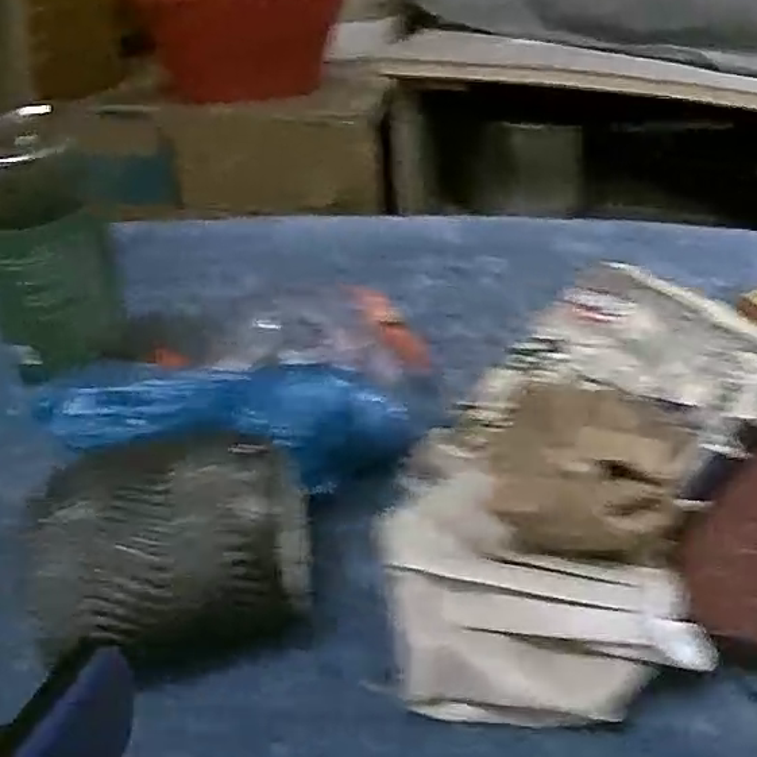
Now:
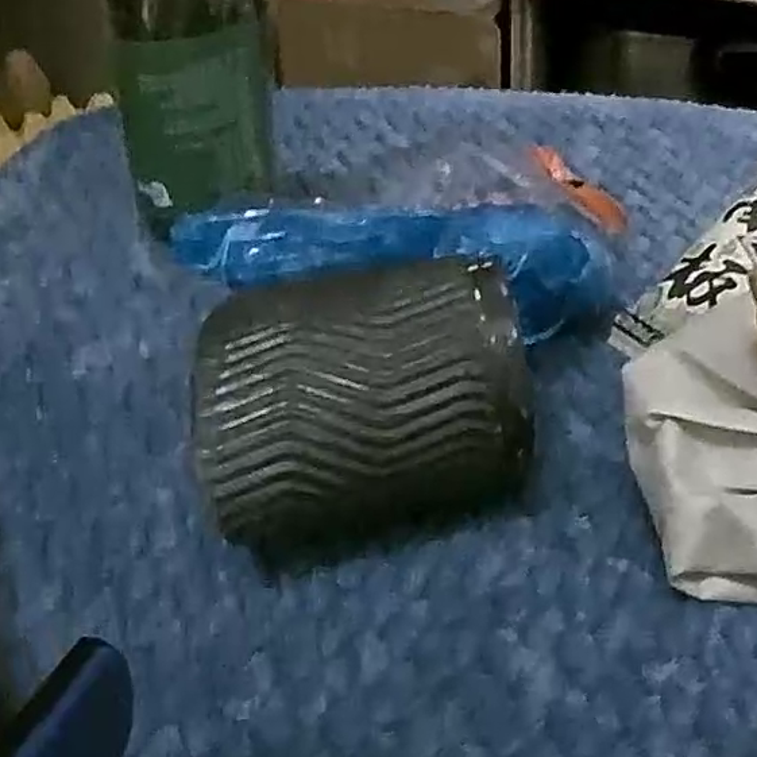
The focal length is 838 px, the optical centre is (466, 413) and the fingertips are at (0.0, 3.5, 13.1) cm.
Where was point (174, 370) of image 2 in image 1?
[34, 514]
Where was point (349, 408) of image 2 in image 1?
[138, 572]
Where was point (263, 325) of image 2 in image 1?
[74, 501]
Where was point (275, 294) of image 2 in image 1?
[93, 468]
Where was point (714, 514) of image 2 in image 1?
[441, 652]
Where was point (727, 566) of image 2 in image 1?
[456, 694]
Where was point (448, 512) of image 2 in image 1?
[239, 644]
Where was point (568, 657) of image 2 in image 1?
out of view
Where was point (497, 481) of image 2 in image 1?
[276, 618]
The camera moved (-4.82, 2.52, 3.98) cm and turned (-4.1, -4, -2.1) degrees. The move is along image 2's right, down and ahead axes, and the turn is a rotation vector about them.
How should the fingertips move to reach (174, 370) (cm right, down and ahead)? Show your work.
Same point in image 1: (34, 514)
Lens distortion: too large to triangulate
Depth ≈ 24.7 cm
Right of the camera ≈ -9.0 cm
Down from the camera ≈ -1.3 cm
Offset = (right, down, depth) - fingertips = (-9.0, -1.3, 24.7) - (0.0, 3.5, 13.1) = (-9.0, -4.8, 11.6) cm
Between the fingers? no
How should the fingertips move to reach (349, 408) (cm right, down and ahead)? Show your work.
Same point in image 1: (138, 572)
Lens distortion: too large to triangulate
Depth ≈ 17.4 cm
Right of the camera = (x - centre x) × depth / focal length = (349 - 466) × 17.4 / 838 = -2.4 cm
Down from the camera = (y - centre y) × depth / focal length = (408 - 413) × 17.4 / 838 = -0.1 cm
Offset = (right, down, depth) - fingertips = (-2.4, -0.1, 17.4) - (0.0, 3.5, 13.1) = (-2.4, -3.6, 4.3) cm
Between the fingers? no
